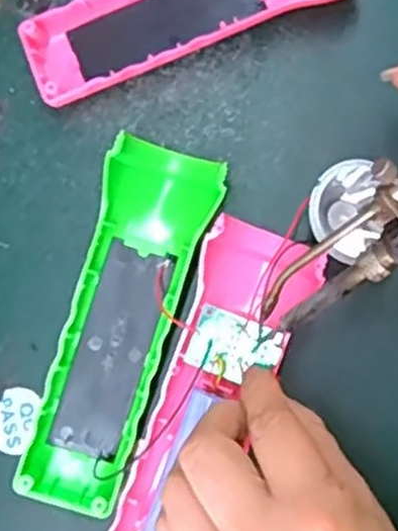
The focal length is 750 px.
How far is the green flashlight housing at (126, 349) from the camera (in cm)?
32.6
